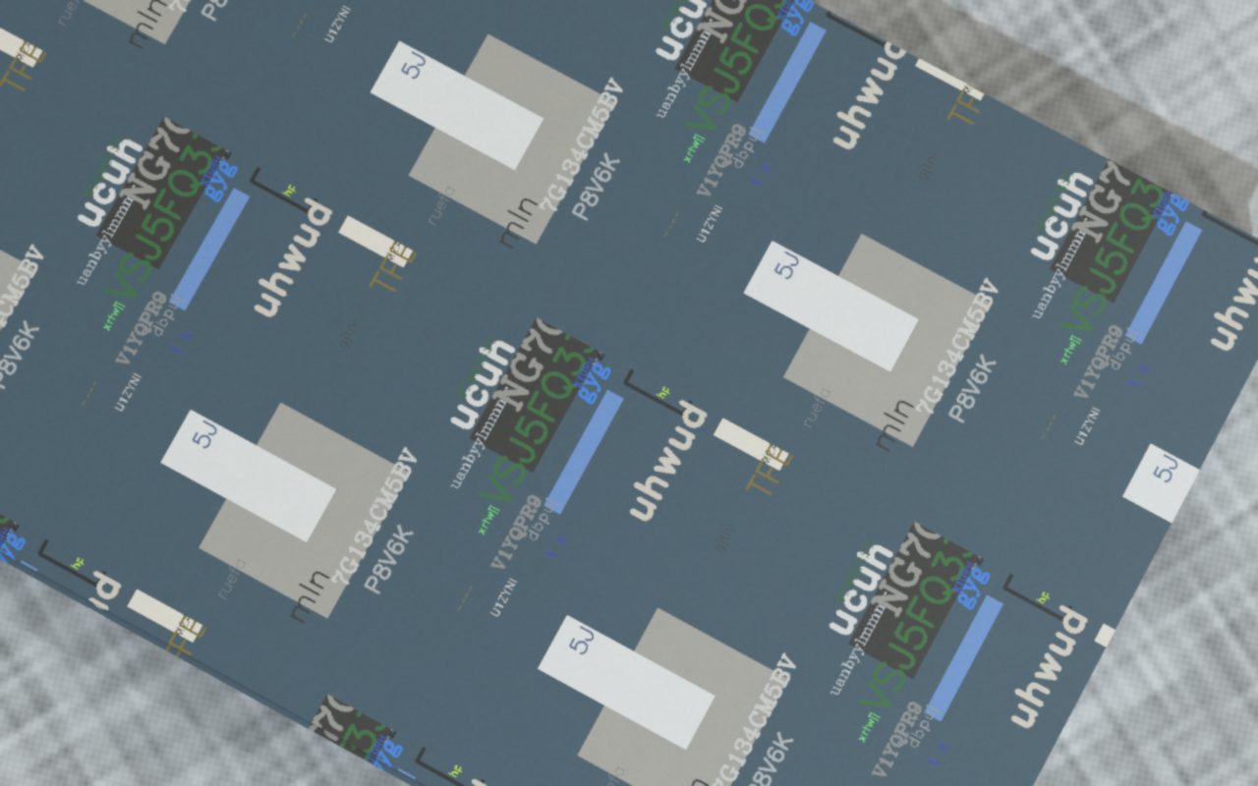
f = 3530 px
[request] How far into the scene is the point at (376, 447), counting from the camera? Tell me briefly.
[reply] Looking through the camera, the point at (376, 447) is about 478 millimeters away.
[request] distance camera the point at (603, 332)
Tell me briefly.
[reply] The point at (603, 332) is at a depth of 481 millimeters.
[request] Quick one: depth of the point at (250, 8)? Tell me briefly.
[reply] The camera sees the point at (250, 8) at a depth of 486 millimeters.
